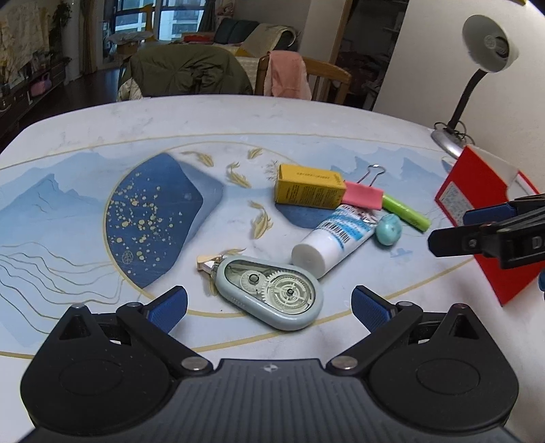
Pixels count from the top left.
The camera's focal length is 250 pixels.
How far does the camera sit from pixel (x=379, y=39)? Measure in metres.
Around 3.133m
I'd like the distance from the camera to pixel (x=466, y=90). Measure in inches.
Around 19.6in
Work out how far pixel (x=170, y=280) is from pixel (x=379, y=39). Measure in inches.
Around 187.3in
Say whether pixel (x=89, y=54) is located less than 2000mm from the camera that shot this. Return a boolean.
False
